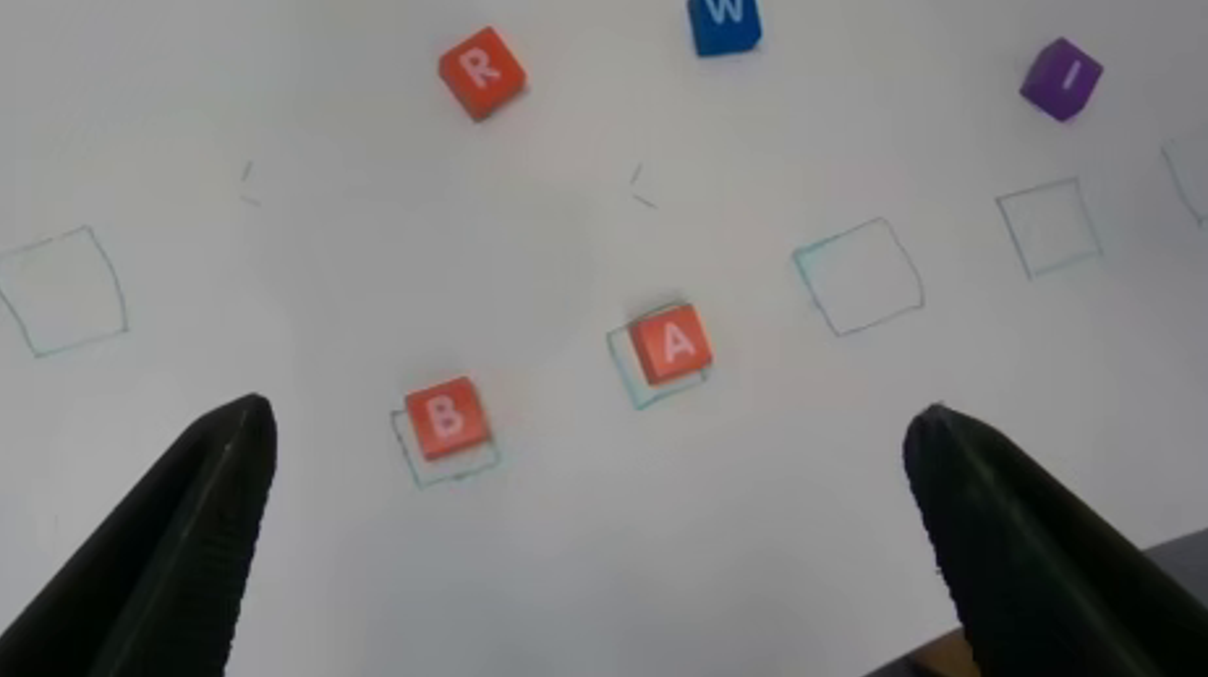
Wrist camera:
the purple block how wide
No need to be exact.
=> 34 millimetres
